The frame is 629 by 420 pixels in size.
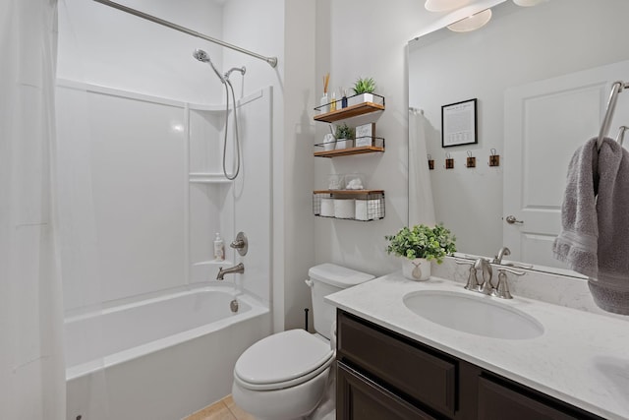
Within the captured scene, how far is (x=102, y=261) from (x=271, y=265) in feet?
3.93

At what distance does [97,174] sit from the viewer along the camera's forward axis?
78.8 inches

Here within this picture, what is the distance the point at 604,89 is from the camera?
967 mm

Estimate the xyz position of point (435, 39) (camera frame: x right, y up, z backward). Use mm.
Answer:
(576, 807, -1367)

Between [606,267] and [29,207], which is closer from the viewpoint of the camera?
[606,267]

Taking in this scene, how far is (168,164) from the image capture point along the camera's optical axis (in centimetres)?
232

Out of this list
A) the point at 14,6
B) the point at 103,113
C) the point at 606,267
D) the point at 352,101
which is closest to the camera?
the point at 606,267

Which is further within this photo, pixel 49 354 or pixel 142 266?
pixel 142 266

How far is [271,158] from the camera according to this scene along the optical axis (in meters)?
1.94

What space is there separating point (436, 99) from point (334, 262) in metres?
1.11

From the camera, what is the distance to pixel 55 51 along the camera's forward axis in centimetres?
112

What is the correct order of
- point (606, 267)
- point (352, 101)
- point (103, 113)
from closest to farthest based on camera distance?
1. point (606, 267)
2. point (352, 101)
3. point (103, 113)

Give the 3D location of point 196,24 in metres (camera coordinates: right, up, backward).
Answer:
(-1.01, 1.59, -2.47)

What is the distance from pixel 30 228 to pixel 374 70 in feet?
5.62

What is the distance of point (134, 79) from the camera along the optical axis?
2.19 m

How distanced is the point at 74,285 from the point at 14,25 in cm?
97

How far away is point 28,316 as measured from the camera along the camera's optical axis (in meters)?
1.03

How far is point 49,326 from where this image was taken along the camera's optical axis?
1.08 metres

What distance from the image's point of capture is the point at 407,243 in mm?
1335

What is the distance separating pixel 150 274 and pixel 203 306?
0.48m

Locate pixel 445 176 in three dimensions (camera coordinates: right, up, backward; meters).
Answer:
(0.63, 0.16, -1.38)

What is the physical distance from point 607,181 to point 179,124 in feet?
8.37

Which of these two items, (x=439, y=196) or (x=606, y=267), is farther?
(x=439, y=196)
